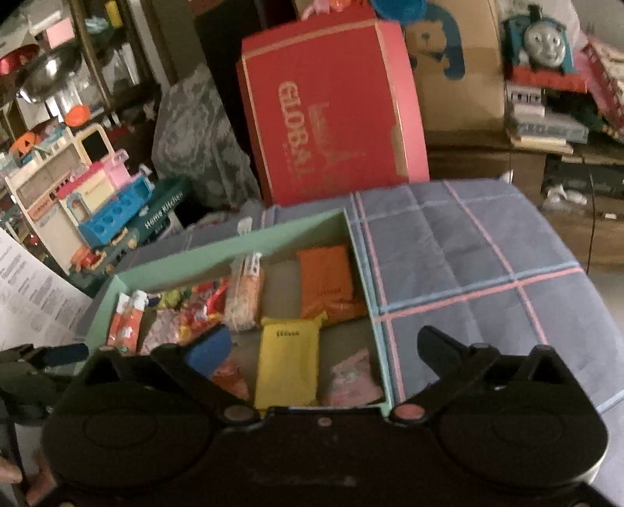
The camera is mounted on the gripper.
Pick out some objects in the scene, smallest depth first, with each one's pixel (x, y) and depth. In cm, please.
1. pink candy wrapper: [352, 384]; 23.0 cm
2. yellow snack packet: [288, 366]; 24.7 cm
3. red candy packet: [228, 377]; 25.1 cm
4. orange snack packet: [327, 286]; 30.8 cm
5. clear plastic snack packet: [243, 295]; 31.5 cm
6. clear plastic snack packet: [165, 329]; 33.1 cm
7. orange snack packet: [123, 300]; 36.3 cm
8. green open box: [279, 245]; 37.1 cm
9. brown cardboard box: [454, 51]; 41.1 cm
10. red cardboard box: [331, 101]; 47.4 cm

